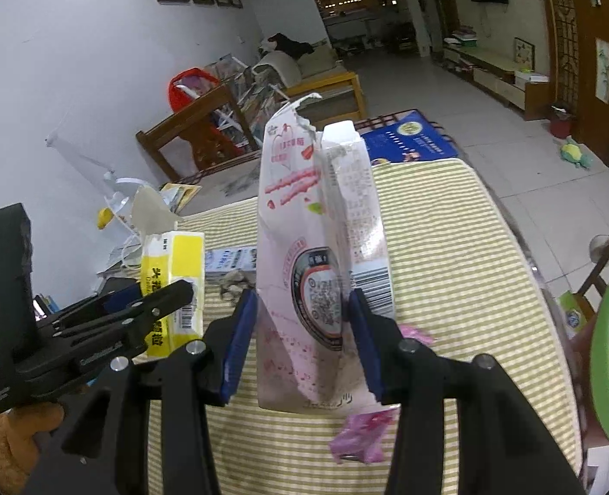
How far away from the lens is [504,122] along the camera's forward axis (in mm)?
1613

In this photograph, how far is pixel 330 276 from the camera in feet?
0.361

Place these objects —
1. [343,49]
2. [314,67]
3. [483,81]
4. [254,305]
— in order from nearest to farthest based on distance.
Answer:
[254,305]
[483,81]
[314,67]
[343,49]

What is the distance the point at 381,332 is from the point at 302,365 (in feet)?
0.140

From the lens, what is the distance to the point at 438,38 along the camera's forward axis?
9.610 ft

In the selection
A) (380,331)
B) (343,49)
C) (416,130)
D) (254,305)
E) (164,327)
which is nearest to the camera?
(380,331)

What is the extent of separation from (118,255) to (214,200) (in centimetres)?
30.4

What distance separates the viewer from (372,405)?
110mm

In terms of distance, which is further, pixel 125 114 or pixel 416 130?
pixel 125 114

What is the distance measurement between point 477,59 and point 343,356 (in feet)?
10.731

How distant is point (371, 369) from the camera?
0.077 metres

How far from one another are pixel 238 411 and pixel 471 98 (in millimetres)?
3022

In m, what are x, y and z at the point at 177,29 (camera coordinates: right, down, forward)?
(-0.696, -1.170, 0.957)

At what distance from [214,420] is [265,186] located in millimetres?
296

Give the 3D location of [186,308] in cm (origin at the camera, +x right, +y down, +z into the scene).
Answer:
(-8.6, 4.6, 17.9)

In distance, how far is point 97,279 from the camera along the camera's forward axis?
0.549 meters

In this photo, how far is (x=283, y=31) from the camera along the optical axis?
8.634ft

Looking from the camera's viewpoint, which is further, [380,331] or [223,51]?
[223,51]

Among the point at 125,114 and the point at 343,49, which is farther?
the point at 343,49

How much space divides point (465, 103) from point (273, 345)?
9.317 feet

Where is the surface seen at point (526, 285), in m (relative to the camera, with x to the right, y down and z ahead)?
(0.270, 0.053, 0.240)

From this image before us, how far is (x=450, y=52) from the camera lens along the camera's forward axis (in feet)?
7.800

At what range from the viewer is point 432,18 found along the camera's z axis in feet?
8.964
